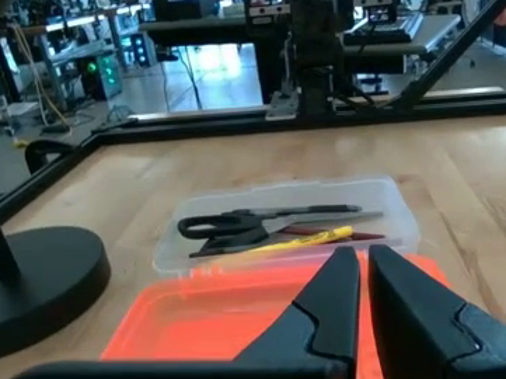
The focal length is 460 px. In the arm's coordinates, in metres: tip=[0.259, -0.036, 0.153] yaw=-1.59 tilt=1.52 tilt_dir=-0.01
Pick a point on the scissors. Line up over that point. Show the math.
Scissors: at (238, 229)
Going straight down, the gripper lands: below the picture
Offset right in the picture ≈ -0.096 m
Offset up in the picture ≈ 0.286 m
Picture right, in the arm's axes = (cos(yaw), sin(yaw)) = (cos(-1.59), sin(-1.59)) = (-0.019, -1.000)
Picture up, in the arm's axes = (-sin(yaw), cos(yaw)) = (1.000, -0.019)
Move = offset right × picture right + offset up × picture up = -0.096 × (-0.019, -1.000) + 0.286 × (1.000, -0.019) = (0.288, 0.091) m
New position = tip + move = (0.259, -0.036) + (0.288, 0.091) = (0.547, 0.055) m
Length of the move = √(0.288² + 0.091²) = 0.302 m
Lined up before moving (within 0.02 m)? 0.302 ≥ 0.02, so no
